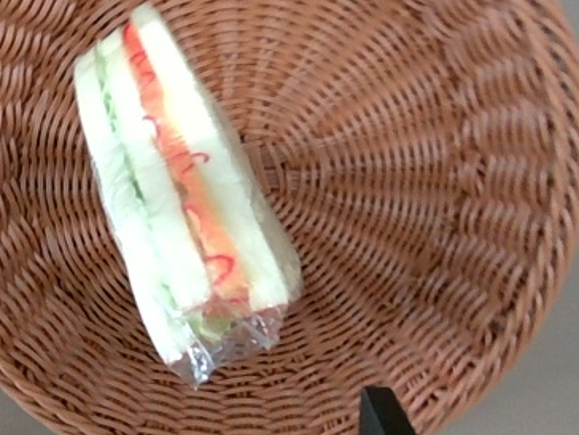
<question>How far into the scene is the sandwich at (175, 198), counting from the camera (millimetres)? Use a full sentence.</question>
<answer>The sandwich at (175, 198) lies at roughly 215 millimeters from the camera.</answer>
<question>How far away does pixel (471, 31) sit from the point where this was shot (millimetres)? Use a full sentence.</question>
<answer>Relative to the camera, pixel (471, 31) sits at a depth of 276 millimeters.</answer>
<question>Depth to pixel (473, 184), please. (in millimetres) Tell me briefly.</question>
<answer>The camera depth at pixel (473, 184) is 307 millimeters.</answer>
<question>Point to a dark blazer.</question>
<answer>I can't tell, because I don't see any dark blazer.</answer>
